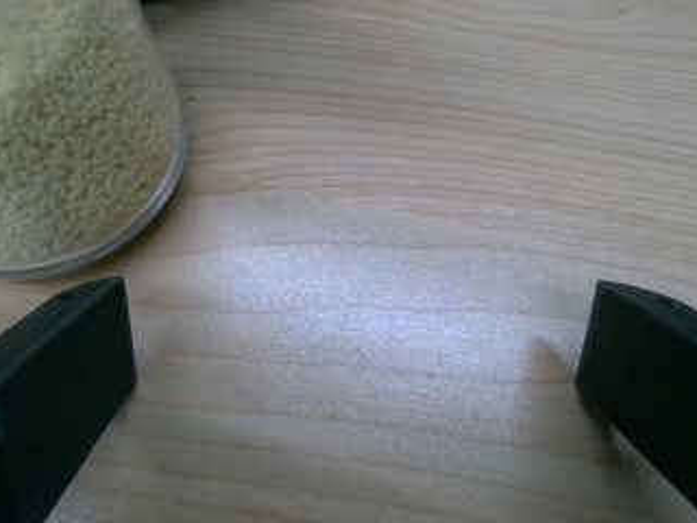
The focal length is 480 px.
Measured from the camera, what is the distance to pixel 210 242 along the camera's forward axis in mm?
83

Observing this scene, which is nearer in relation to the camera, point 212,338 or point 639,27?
point 212,338

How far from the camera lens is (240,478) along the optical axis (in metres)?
0.066

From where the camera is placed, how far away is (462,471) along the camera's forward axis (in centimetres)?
6.9

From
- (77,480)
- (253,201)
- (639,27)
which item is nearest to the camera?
(77,480)

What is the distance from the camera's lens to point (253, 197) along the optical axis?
8.8 centimetres

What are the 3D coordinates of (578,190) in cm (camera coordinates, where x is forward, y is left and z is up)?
(9.5, -4.4, 1.4)

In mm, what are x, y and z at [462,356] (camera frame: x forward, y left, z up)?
(77, -18, -15)

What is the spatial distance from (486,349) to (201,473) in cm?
4.7

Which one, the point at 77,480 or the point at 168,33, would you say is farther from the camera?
the point at 168,33

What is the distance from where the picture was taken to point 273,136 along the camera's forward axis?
96 mm

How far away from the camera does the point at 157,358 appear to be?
72 mm

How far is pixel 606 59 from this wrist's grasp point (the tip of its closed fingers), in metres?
0.081

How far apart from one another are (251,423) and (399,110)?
70mm

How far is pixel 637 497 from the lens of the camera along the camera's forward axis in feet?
0.228

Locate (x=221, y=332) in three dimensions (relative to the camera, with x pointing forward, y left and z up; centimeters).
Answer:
(7.5, 2.1, -1.1)

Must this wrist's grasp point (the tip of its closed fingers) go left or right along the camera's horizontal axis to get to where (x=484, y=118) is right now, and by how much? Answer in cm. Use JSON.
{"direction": "right", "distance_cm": 2.9}

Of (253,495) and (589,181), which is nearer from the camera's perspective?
(253,495)

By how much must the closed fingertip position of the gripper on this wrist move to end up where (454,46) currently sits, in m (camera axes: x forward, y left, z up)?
(0.001, -0.025, 0.057)

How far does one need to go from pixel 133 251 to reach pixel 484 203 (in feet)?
0.213

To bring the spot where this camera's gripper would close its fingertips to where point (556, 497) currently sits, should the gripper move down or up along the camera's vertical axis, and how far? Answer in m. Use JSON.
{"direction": "down", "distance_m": 0.027}

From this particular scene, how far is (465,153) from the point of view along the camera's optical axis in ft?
0.320

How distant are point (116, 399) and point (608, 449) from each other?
0.070 metres

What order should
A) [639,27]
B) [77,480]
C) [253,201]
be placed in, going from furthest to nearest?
[639,27]
[253,201]
[77,480]

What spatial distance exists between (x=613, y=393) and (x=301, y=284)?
4.7cm

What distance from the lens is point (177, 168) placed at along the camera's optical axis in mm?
79
